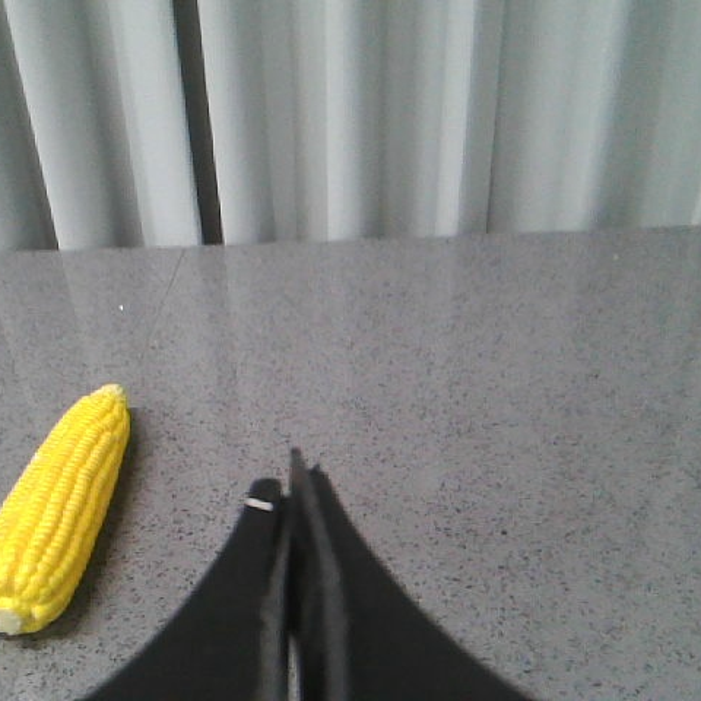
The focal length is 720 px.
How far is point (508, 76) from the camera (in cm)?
69.2
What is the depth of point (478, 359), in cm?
54.0
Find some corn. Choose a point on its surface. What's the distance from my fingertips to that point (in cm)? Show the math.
Where the fingertips would meet: at (298, 531), depth ≈ 11.7 cm
Corn: at (24, 573), depth ≈ 32.8 cm
Ahead = object depth - fingertip depth = 32.8 - 11.7 = 21.1 cm
Right of the fingertips ≈ -11.9 cm
Down from the fingertips ≈ 7.7 cm
Straight-line distance = √(ahead² + right² + down²) = √(21.1² + (-11.9)² + 7.7²) = 25.4 cm
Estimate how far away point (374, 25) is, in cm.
66.6
